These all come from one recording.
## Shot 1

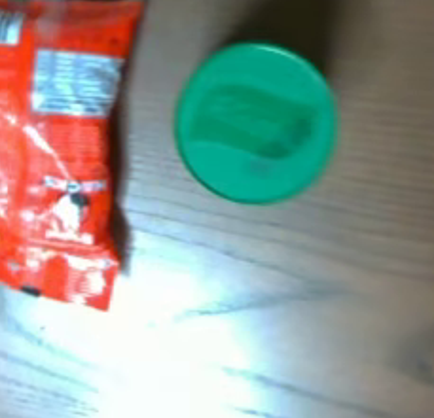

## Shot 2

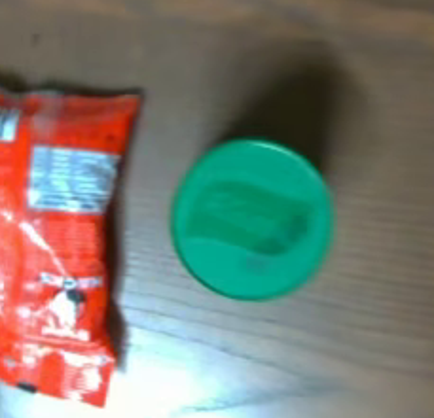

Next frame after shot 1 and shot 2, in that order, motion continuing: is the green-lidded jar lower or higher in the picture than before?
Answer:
lower
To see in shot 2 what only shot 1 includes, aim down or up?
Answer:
down
